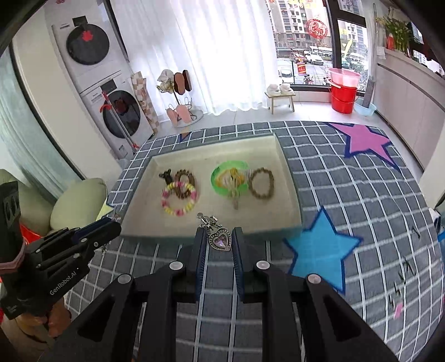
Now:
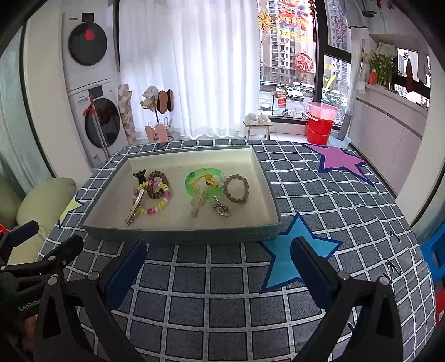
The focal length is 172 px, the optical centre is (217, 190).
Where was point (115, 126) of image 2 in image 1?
[135, 114]
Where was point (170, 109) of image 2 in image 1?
[189, 89]
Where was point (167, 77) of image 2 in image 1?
[180, 59]
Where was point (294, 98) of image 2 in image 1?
[313, 62]
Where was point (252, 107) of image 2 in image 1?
[273, 77]
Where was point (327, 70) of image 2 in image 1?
[343, 35]
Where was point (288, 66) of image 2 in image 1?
[302, 30]
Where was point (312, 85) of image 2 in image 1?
[330, 49]
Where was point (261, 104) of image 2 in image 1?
[280, 70]
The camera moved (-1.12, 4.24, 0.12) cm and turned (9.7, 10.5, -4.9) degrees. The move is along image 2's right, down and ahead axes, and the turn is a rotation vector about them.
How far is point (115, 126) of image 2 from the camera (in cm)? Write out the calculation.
In image 1: (135, 114)
Lens distortion: too large to triangulate
Depth ≈ 146.7 cm
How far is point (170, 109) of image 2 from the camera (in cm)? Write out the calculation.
In image 1: (189, 89)
Lens distortion: too large to triangulate
Depth ≈ 164.6 cm
